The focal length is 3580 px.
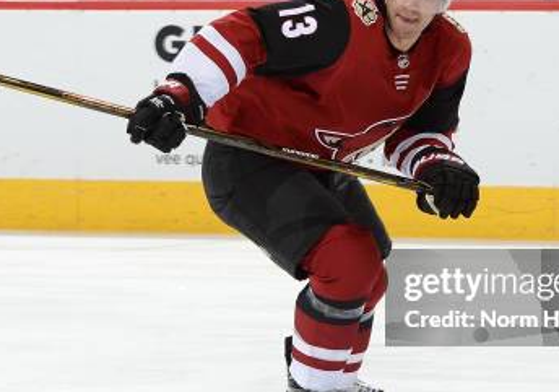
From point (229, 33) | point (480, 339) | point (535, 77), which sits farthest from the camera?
point (535, 77)

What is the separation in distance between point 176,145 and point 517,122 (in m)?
7.62

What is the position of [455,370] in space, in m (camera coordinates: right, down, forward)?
(0.42, 0.42, 8.58)

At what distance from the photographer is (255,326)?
32.6 ft

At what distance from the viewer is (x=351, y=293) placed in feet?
22.3

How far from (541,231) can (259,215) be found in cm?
703

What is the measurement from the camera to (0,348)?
909 centimetres

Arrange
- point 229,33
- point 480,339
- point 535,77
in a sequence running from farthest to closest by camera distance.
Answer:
point 535,77, point 480,339, point 229,33

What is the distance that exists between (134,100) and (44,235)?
0.69 m

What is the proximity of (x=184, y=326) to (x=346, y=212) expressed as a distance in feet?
9.11

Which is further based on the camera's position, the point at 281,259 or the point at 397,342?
the point at 397,342

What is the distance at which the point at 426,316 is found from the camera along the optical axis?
29.7ft

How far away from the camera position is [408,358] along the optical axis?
351 inches

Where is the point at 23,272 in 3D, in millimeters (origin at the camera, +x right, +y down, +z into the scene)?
(-866, 259, 12130)

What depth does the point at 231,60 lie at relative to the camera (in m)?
6.70

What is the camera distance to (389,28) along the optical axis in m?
6.95

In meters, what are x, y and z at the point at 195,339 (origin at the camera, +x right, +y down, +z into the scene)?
(-0.22, 0.38, 9.46)

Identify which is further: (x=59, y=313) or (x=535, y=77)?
(x=535, y=77)

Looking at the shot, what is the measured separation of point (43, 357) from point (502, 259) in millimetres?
1177

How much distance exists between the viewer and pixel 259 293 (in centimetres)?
1122

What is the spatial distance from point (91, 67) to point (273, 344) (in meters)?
5.55

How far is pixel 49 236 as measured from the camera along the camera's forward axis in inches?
563

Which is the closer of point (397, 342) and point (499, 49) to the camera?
point (397, 342)
